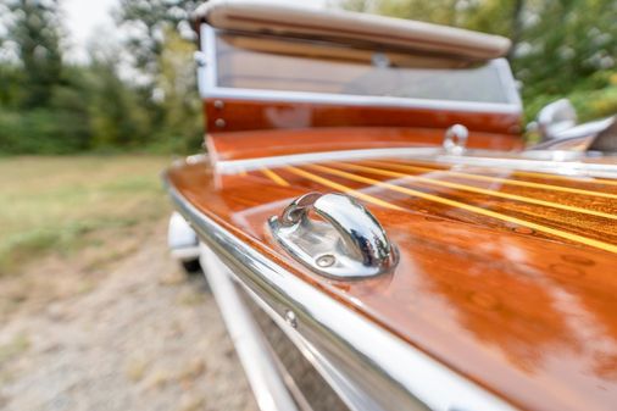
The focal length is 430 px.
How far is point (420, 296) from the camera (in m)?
0.292
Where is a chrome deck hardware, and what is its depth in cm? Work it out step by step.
Location: (334, 237)
Edges: (271, 217), (396, 261)
Apparent span = √((396 - 271)² + (261 - 217)²) = 133 px
Real span ≈ 10.0 cm
Depth = focal length × real span / apparent span = 430 × 10.0 / 133 = 32.3 cm
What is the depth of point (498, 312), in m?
0.276
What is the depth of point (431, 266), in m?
0.312
